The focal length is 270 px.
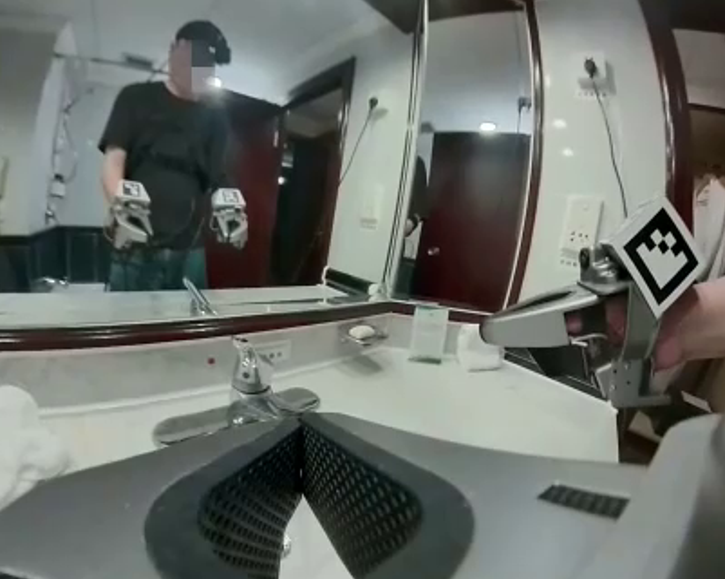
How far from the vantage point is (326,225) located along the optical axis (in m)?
1.33

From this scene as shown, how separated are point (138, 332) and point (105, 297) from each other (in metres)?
0.56

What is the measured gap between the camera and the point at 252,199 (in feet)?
5.47

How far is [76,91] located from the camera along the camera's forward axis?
36.06 inches

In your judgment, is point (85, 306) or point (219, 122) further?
point (219, 122)

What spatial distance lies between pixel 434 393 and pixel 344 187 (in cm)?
99.8

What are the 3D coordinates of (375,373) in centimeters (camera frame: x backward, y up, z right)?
(-61.1, -19.0, 3.2)

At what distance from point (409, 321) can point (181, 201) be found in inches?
33.90

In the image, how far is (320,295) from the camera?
113.0cm

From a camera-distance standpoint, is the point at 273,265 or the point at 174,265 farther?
the point at 273,265

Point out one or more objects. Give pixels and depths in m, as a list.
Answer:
- faucet (252, 393): 0.332 m

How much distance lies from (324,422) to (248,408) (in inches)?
10.79

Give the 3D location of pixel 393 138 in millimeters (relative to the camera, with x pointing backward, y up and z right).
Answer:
(-1021, 601, 142)

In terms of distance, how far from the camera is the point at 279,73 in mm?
1498

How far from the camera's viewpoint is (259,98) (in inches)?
58.62

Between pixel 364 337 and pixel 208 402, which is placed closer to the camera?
pixel 208 402

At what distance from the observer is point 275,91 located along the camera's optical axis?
1614 mm

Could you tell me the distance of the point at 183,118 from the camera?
0.72 m
